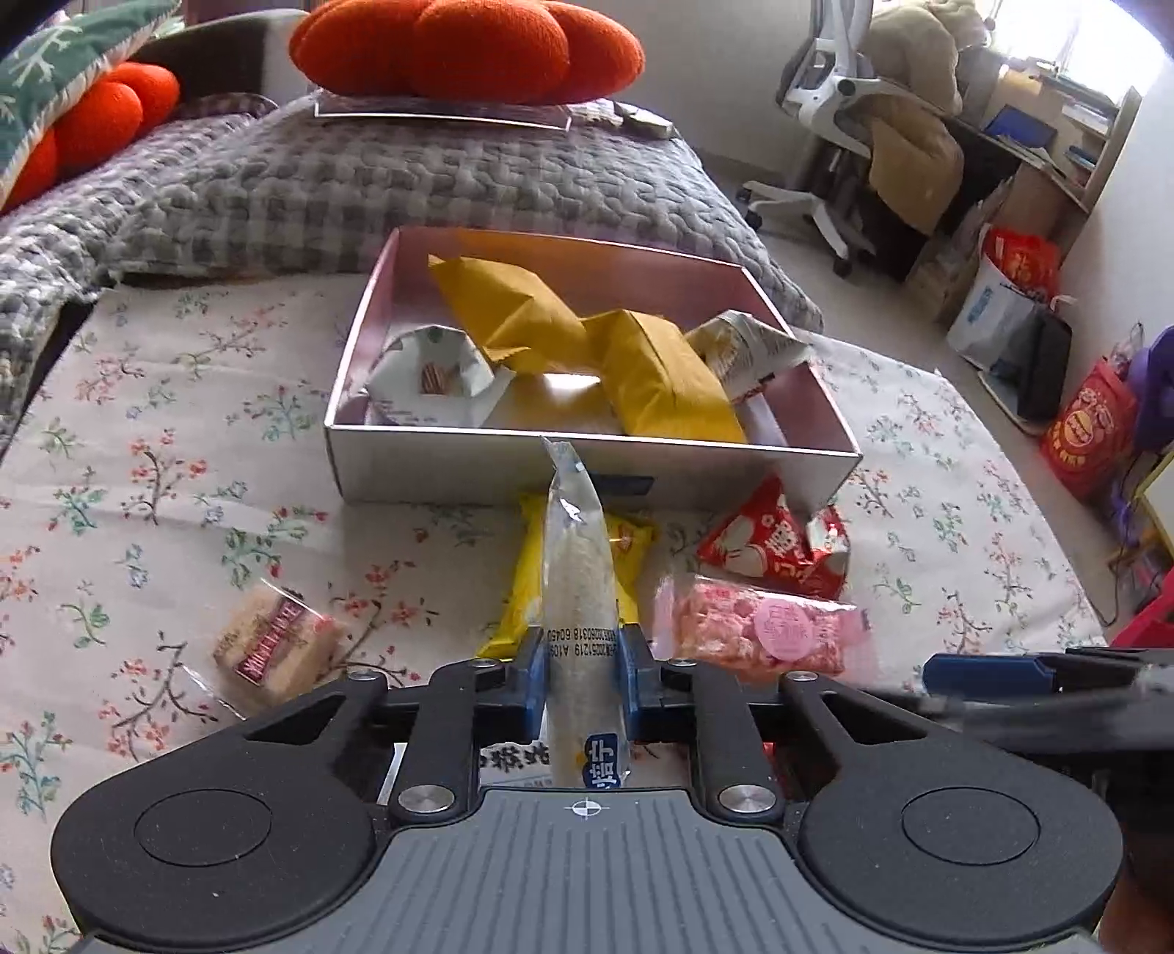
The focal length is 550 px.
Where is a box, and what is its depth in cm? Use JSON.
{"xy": [495, 461], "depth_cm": 22.1}
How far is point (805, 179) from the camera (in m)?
1.716
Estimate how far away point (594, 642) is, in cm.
13.3
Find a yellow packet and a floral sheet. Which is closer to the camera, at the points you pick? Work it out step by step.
Yellow packet: at (662, 392), depth ≈ 24.8 cm
Floral sheet: at (165, 475), depth ≈ 20.9 cm
Depths: 20.9 < 24.8
Closer to the camera: floral sheet
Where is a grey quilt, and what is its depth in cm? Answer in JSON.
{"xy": [299, 194], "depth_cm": 30.0}
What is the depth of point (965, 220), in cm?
127.8
